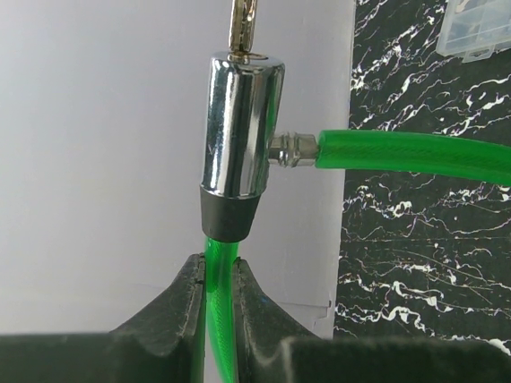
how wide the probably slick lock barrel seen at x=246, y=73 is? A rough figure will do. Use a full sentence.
To grasp the probably slick lock barrel seen at x=246, y=73, the gripper must open about 0.02 metres.

